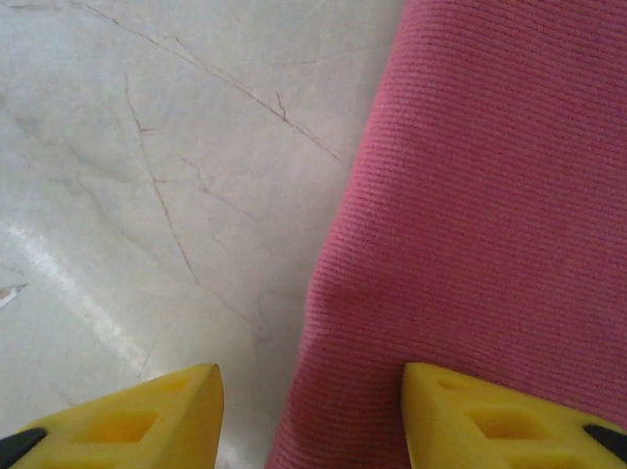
Query: Estimate the distance between the camera and the spot at (611,378). Use a full sentence.
Result: Along the camera's viewing axis, the spot at (611,378) is 102 millimeters out.
Query: Compute the norm of the vector from the spot at (546,97) to the spot at (311,237). Use a full sentence.
Result: The straight-line distance between the spot at (546,97) and the spot at (311,237) is 68 millimeters.
Query: How far does the spot at (52,303) lie from the point of view of this shot? Tell me briefly.
Result: The depth of the spot at (52,303) is 111 millimeters.
Query: I want to know how far the spot at (311,237) is from the camera. Use a full sentence.
Result: The distance from the camera to the spot at (311,237) comes out to 111 millimeters.
Query: i need the depth for the spot at (546,97)
Use a full sentence.
Result: The spot at (546,97) has a depth from the camera of 99 millimeters.
Query: Let me check the distance from the spot at (611,378) to the spot at (52,303). Use a full sentence.
Result: The actual distance between the spot at (611,378) and the spot at (52,303) is close to 148 millimeters.
Query: Measure the spot at (331,203) to the spot at (250,403), straight line. Use a full sentence.
Result: In the real scene, the spot at (331,203) and the spot at (250,403) are separated by 59 millimeters, point to point.
Query: Would you say the spot at (331,203) lies more than 300 millimeters from where the camera is? (yes/no)
Result: no
